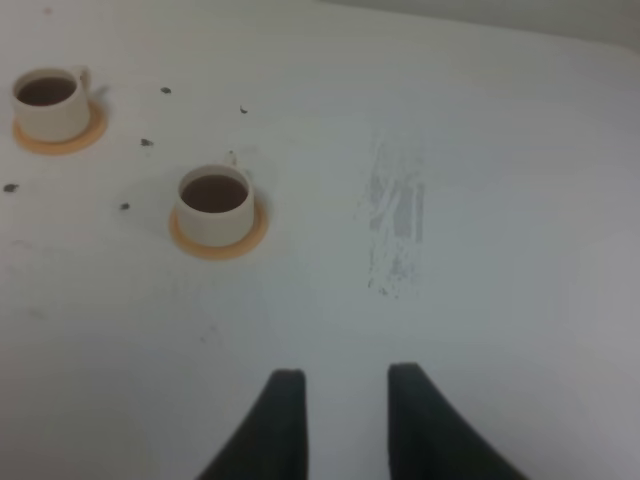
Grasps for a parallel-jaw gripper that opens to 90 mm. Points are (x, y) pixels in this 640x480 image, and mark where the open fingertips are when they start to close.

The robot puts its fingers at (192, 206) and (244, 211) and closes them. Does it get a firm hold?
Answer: No

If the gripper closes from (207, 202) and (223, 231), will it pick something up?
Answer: No

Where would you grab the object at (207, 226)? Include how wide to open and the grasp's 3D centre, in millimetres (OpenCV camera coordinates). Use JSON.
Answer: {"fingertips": [[163, 220], [266, 213]], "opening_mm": 76, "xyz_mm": [-80, -18, 459]}

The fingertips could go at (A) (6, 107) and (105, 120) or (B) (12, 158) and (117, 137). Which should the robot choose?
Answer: A

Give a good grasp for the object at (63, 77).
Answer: [[4, 123], [103, 103]]

